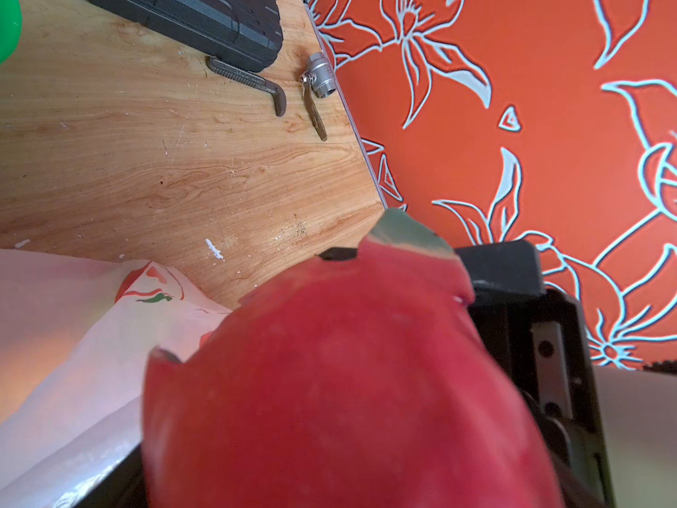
Which of the point at (639, 197) and the point at (413, 92) is at the front, depth-wise? Reply in plain English.
=> In this photo, of the point at (639, 197) and the point at (413, 92), the one closer to the camera is the point at (639, 197).
How far into the scene is the point at (8, 36), counting from the camera? Reply in plain English.
=> Looking through the camera, the point at (8, 36) is about 193 mm away.
Checking: how far is the point at (628, 181) from my camera right now? Reply in plain English.
=> The point at (628, 181) lies at roughly 470 mm from the camera.
What's the depth of the point at (559, 253) in this frame? Reply in plain English.
=> The distance from the camera to the point at (559, 253) is 560 mm.
